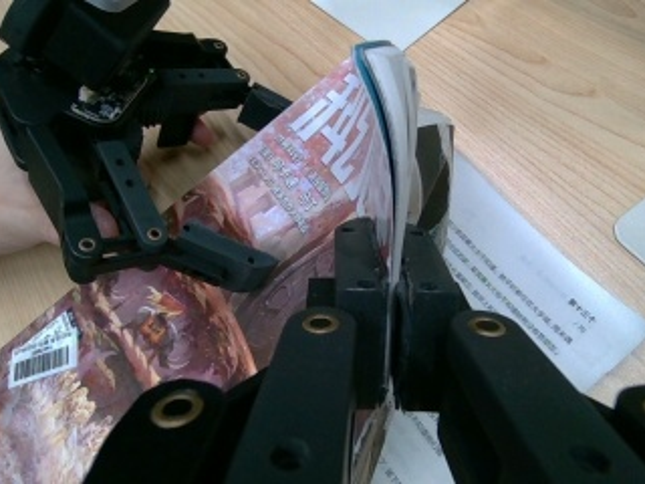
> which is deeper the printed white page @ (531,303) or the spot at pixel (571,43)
The spot at pixel (571,43).
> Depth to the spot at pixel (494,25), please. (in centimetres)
About 25.6 centimetres.
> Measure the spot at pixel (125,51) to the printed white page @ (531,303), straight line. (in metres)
About 0.196 metres.
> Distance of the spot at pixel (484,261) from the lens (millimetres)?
About 201 millimetres.
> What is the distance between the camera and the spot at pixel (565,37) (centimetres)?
About 24.1 centimetres.
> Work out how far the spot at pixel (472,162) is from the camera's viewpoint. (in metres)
About 0.223 metres.
